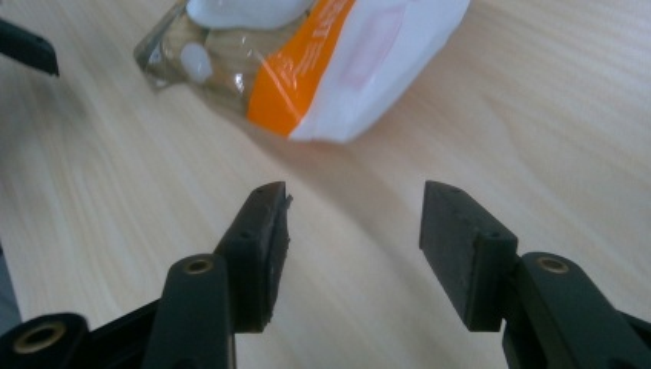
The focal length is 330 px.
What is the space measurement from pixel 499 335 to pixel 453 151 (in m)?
0.08

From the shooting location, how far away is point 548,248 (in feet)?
0.43

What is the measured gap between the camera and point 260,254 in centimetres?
7.1

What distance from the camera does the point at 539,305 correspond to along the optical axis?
0.06 m

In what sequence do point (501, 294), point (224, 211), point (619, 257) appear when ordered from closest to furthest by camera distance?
point (501, 294) → point (619, 257) → point (224, 211)

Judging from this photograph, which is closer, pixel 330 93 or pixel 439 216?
pixel 439 216

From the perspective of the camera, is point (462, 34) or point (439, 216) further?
point (462, 34)

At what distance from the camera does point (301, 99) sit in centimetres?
16.1

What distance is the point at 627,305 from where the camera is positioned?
11.7 cm

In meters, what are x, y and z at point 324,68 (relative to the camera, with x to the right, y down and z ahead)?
(0.000, -0.055, 0.157)

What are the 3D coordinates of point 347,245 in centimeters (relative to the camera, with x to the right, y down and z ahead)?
(1.0, 2.8, 15.1)

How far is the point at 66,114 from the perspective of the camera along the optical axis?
240 mm

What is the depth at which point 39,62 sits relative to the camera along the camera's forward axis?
0.21m

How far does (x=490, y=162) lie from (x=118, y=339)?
149 millimetres

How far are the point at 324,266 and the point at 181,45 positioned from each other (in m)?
0.15

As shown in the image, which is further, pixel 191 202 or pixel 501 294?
pixel 191 202

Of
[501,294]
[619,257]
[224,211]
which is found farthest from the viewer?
[224,211]

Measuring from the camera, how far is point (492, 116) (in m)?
0.16

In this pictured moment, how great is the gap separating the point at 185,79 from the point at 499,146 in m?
0.18

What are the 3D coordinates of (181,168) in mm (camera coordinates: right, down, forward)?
(-83, -9, 194)

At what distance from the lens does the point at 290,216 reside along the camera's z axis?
0.539ft

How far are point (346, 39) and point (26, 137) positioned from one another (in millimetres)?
242

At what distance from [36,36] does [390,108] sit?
0.715 ft
